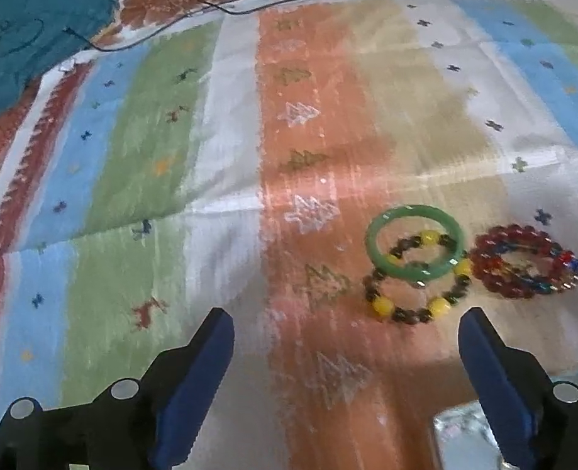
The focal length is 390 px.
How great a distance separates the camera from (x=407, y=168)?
0.32 m

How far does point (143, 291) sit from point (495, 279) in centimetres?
27.1

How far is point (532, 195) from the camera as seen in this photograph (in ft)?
0.92

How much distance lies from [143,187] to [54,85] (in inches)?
14.87

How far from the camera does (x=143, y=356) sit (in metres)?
0.26

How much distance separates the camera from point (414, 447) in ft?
0.66

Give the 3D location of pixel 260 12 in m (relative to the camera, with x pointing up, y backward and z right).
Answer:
(0.347, -0.537, -0.055)

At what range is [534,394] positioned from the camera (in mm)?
68

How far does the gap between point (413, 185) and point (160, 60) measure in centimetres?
41.2

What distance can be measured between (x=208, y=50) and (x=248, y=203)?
11.57 inches

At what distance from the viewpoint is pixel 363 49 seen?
0.44 meters

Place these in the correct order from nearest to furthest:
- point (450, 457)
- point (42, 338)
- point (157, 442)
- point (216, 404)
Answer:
1. point (157, 442)
2. point (450, 457)
3. point (216, 404)
4. point (42, 338)

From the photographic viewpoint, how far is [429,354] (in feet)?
0.77

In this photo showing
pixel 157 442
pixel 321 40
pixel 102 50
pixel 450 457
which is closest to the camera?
pixel 157 442

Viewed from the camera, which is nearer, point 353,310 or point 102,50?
point 353,310

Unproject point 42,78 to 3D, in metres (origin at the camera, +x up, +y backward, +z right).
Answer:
(0.271, -0.561, -0.463)

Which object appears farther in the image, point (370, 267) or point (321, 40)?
point (321, 40)

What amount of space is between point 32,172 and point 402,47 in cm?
50.6

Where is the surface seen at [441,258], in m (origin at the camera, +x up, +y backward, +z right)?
(-0.019, -0.272, 0.113)

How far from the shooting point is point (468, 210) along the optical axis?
0.948 feet

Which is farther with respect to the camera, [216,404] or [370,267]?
[370,267]

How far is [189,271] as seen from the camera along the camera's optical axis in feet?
0.97
